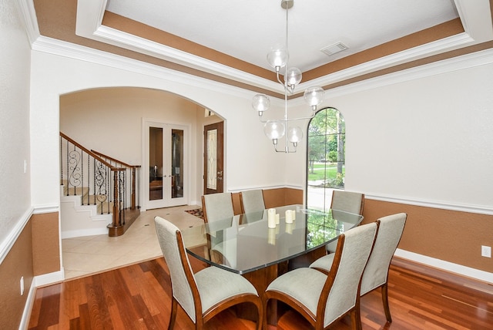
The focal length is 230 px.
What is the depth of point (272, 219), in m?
2.35
